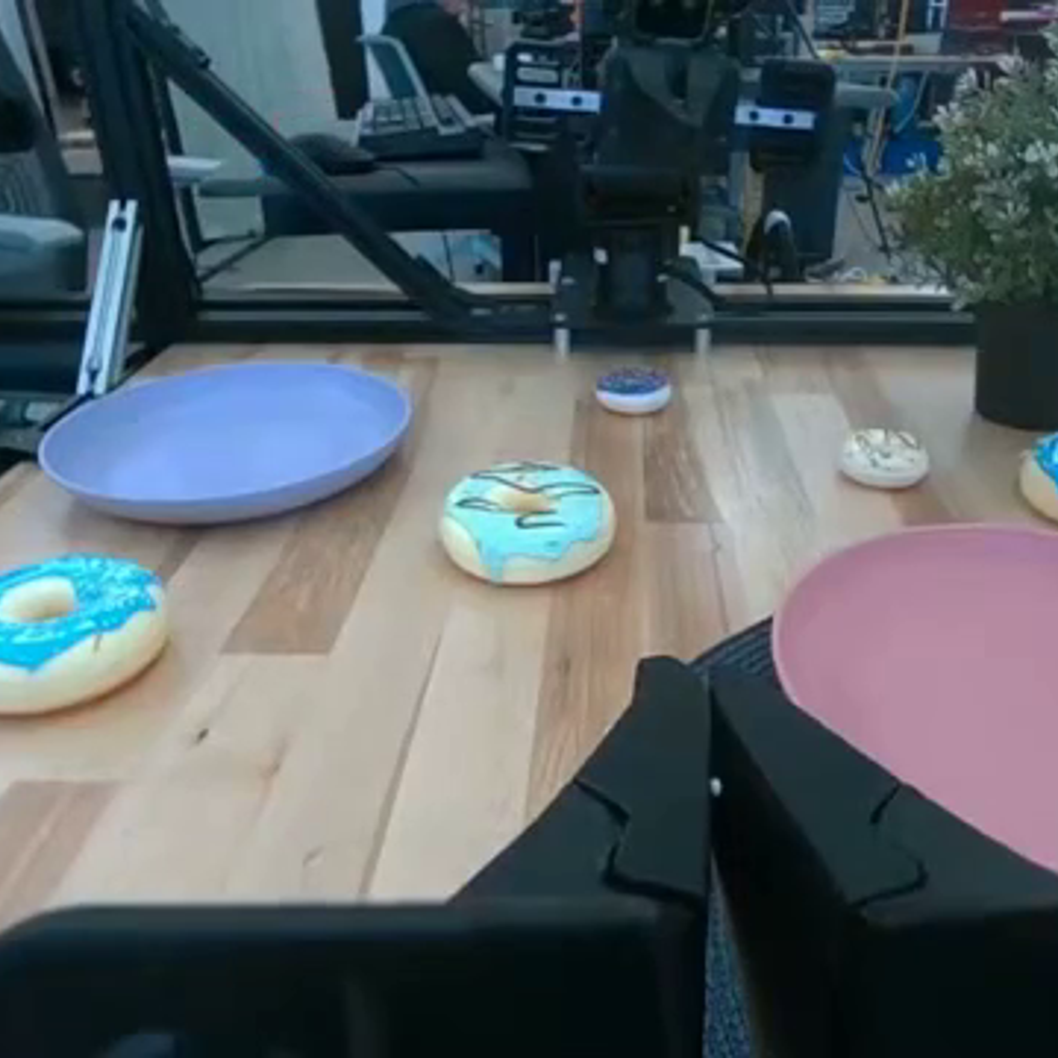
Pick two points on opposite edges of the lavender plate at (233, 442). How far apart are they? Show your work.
True size ≈ 18.5 cm
Edge pixels: (46, 469), (407, 417)
Size in pixels = √((407 - 46)² + (469 - 417)²) = 365 px
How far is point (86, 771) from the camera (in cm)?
32.2
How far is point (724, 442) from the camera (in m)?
0.567
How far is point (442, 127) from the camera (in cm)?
115.8
